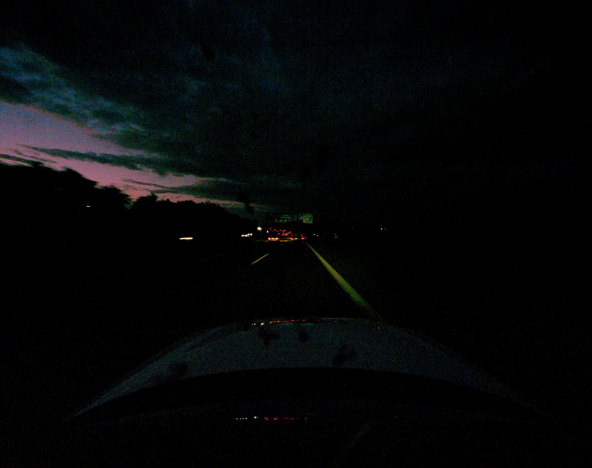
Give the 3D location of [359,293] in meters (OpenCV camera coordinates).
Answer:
(1.52, 1.53, 5.70)

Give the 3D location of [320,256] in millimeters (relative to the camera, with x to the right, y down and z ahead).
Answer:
(1383, 1587, 15178)

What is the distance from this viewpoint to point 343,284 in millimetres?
6625

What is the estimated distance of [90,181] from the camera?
36.7 m

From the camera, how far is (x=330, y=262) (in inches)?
465

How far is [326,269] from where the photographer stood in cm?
955

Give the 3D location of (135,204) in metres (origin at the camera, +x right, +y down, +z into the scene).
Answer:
(-42.03, -7.12, 56.50)

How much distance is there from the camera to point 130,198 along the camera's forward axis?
44.4m

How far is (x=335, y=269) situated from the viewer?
9.57 m

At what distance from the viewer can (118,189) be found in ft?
141

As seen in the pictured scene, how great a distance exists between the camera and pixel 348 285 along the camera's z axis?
6.48m

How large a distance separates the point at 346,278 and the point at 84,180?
1872 inches

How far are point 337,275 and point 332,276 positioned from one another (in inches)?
11.6

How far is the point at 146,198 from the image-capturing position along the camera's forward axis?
5779 centimetres
